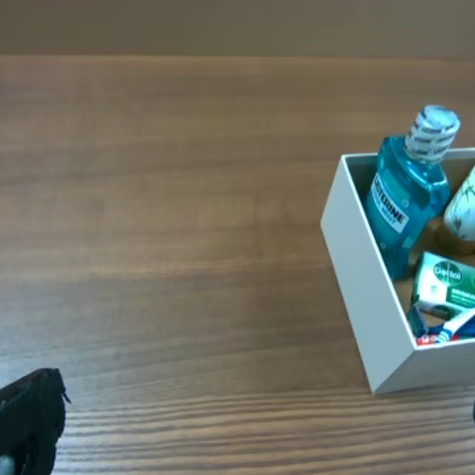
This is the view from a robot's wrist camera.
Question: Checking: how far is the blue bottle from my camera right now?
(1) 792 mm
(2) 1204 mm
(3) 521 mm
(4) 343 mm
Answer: 4

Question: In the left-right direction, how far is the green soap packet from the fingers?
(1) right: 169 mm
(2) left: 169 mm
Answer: 1

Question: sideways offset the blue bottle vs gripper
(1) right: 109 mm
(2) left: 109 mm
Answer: 1

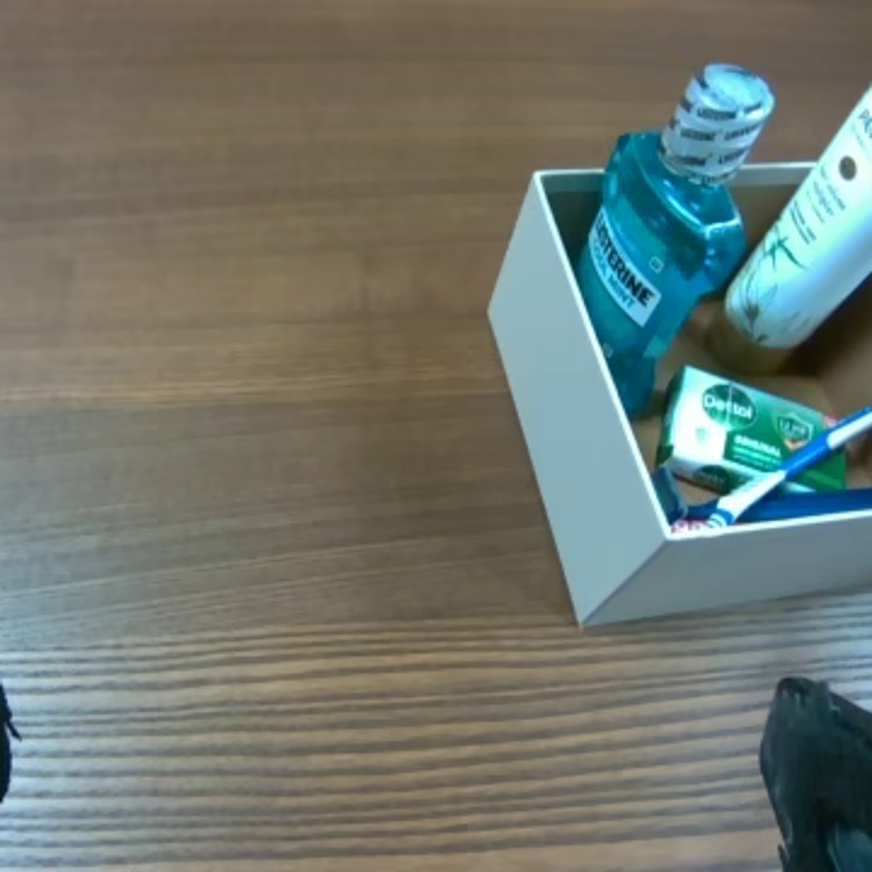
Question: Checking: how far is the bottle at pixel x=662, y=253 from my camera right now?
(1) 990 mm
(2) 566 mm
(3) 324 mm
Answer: 3

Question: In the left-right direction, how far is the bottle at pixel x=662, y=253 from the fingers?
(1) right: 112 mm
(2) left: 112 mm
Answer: 1

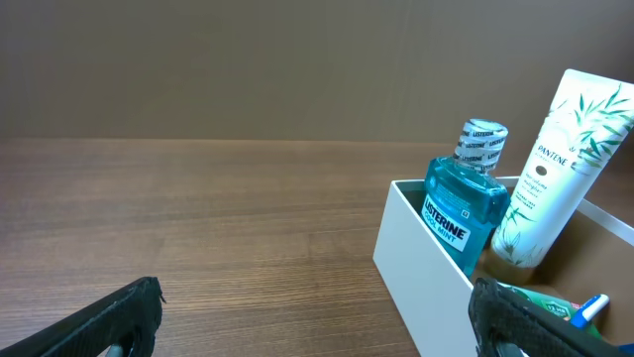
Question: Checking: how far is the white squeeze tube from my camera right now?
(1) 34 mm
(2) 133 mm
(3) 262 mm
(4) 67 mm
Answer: 3

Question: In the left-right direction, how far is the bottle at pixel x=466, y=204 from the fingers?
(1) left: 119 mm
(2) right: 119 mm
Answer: 2

